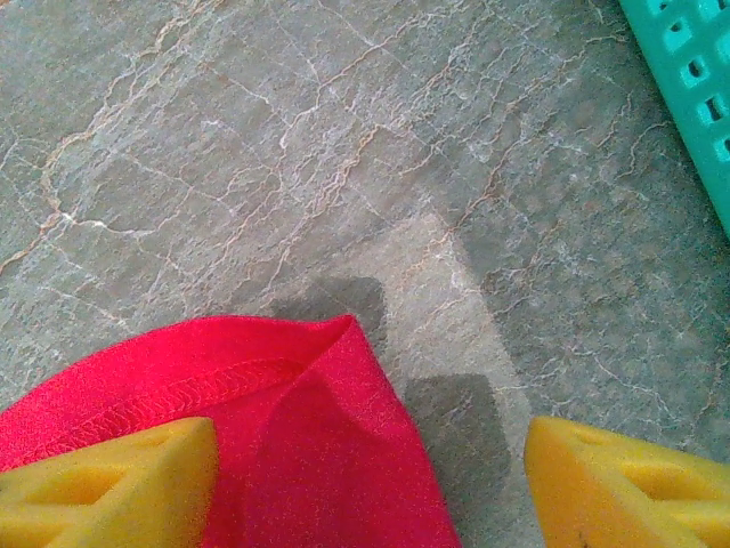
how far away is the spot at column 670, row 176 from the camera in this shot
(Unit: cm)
13.1cm.
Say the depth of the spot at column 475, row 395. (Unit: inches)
4.7in.
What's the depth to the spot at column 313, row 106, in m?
0.124m.
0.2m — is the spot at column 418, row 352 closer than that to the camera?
Yes.
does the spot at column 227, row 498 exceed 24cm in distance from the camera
No.
